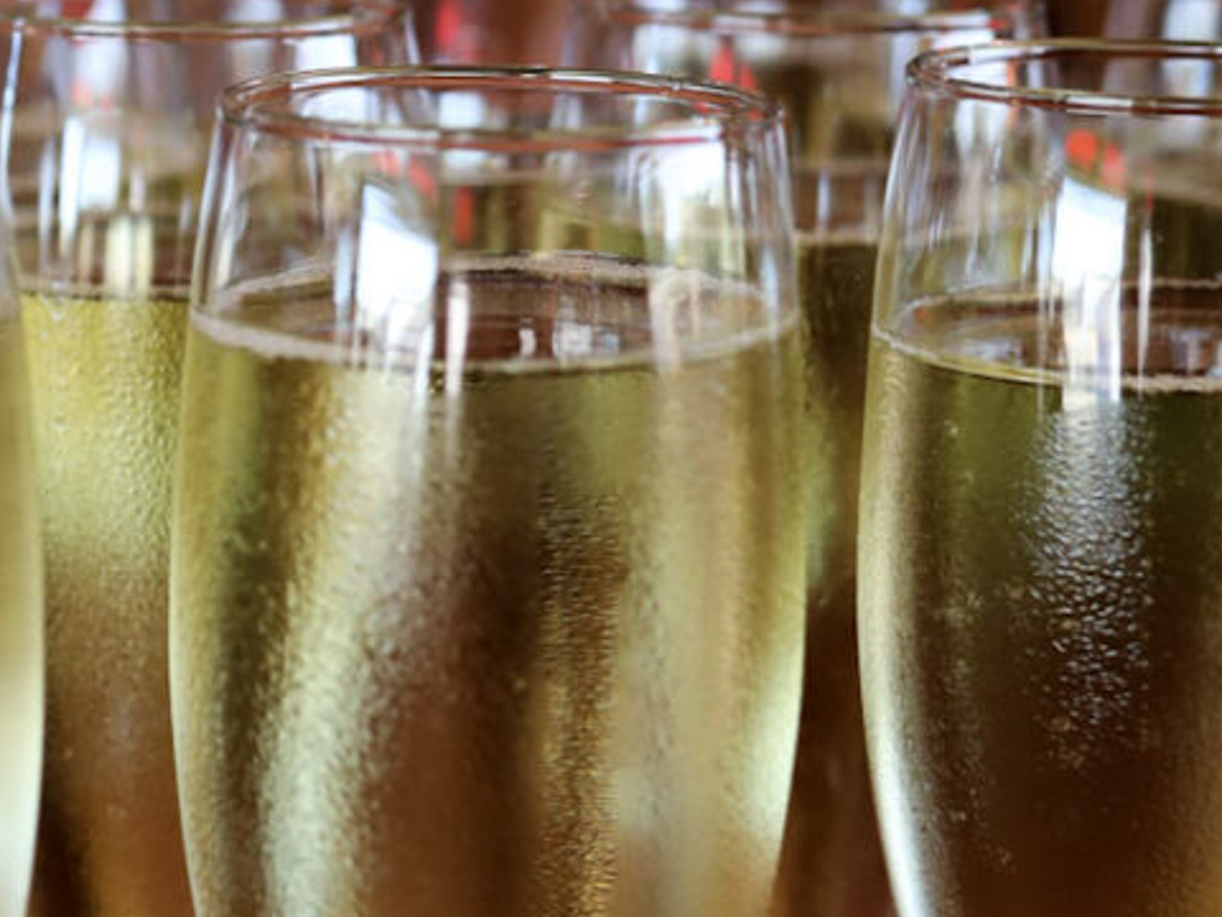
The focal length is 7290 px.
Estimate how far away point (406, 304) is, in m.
0.60
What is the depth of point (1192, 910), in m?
0.62
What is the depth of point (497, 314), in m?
0.60
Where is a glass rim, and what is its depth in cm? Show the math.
Pixel: (523, 133)
Endpoints: (220, 105), (782, 118)
Size in the image = sqrt((782 - 220)^2 + (118 - 105)^2) = 562 px
Real size ≈ 4.7 cm
Distance from the camera = focal length * real size / size in the image = 7290 * 4.7 / 562 = 61.0 cm
